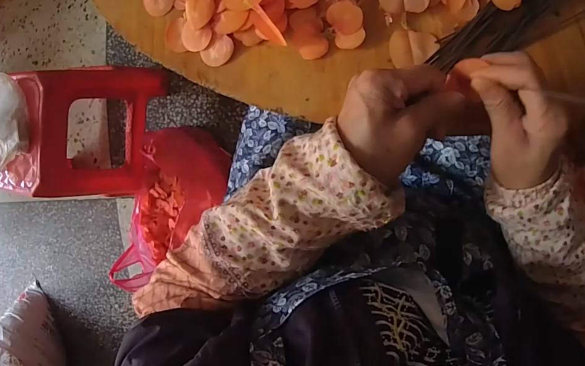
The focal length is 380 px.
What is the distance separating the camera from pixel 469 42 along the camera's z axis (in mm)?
277

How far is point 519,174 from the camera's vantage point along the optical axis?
22.8 cm

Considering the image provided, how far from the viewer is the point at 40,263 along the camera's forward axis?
132.6cm

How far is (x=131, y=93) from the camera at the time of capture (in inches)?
36.69

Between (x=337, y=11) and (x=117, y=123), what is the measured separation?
1.086 meters

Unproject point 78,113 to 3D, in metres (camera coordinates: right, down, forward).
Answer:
(-0.778, -0.244, 1.198)

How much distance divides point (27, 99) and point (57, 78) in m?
0.087

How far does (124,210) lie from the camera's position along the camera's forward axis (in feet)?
3.942

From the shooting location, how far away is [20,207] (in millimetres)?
1283

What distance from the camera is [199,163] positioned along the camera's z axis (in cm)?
101.9

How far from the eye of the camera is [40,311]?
50.55 inches

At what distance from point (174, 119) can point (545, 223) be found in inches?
42.31

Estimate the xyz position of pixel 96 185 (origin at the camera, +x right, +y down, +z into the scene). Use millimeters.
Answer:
(-474, 7, 828)

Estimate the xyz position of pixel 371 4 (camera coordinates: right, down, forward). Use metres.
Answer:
(0.064, -0.149, 0.286)

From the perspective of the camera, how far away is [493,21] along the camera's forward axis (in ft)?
0.882
